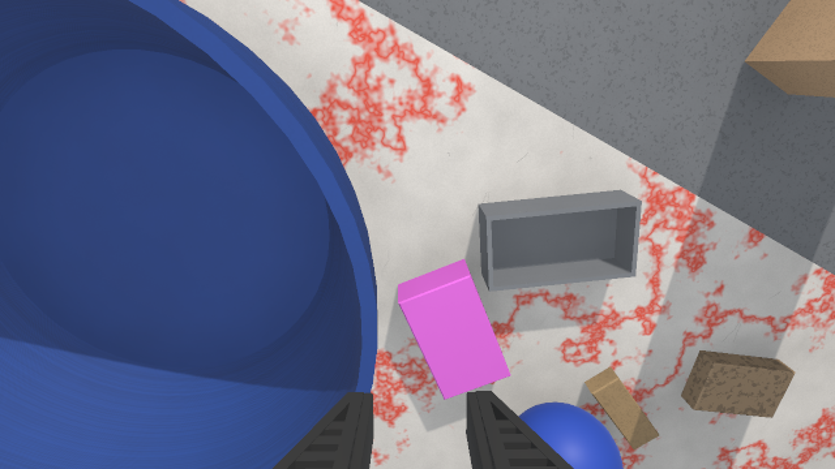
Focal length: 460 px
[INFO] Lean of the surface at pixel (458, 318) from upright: 90°
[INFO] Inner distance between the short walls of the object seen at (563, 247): 72 millimetres
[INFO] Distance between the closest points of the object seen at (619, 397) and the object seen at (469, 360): 57 millimetres
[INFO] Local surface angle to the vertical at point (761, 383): 90°
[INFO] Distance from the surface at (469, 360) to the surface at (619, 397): 102 millimetres
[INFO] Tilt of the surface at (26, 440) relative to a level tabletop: 77°
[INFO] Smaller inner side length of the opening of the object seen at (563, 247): 36 millimetres
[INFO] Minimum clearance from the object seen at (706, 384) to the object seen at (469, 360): 121 millimetres
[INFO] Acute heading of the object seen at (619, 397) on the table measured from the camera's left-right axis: 53°
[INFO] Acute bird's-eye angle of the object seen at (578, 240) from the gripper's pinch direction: 5°
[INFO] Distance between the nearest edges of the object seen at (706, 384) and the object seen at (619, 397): 25 millimetres
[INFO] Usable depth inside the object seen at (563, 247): 20 millimetres
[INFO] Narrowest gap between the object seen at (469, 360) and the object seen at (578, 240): 6 millimetres
